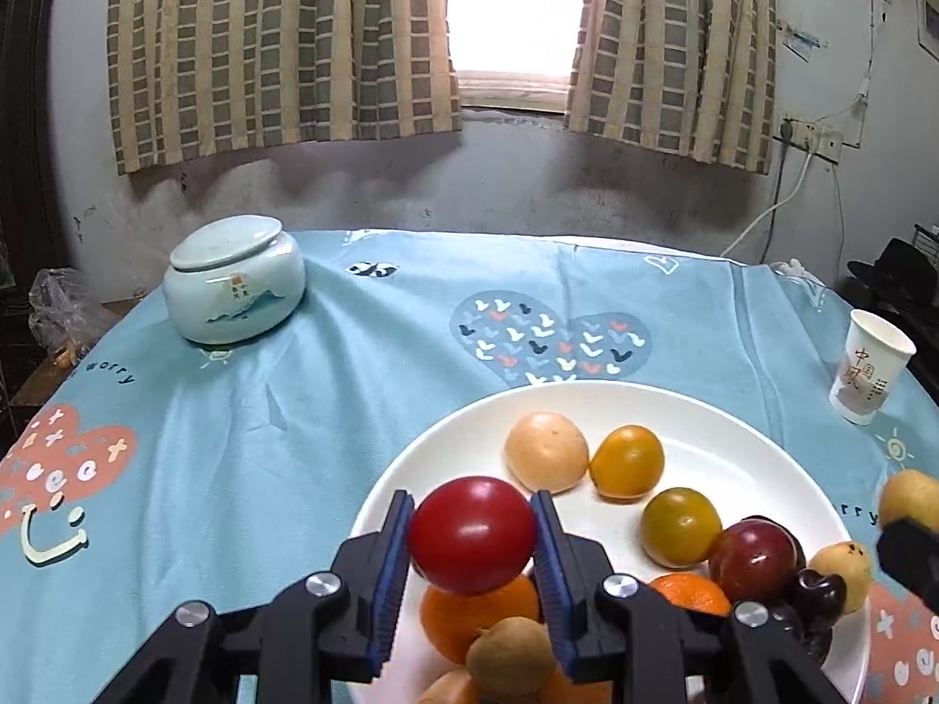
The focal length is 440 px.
Is the 0.64 inches opening of the gripper too small for the red tomato at [471, 541]? (Y/N) -> Y
Would carrying the white plate at [772, 479] to the red tomato at [471, 541] move it farther from the camera or closer to the camera? -> closer
To get the red tomato at [471, 541] over to the white plate at [772, 479], would it have to go right or left in the image? -> right
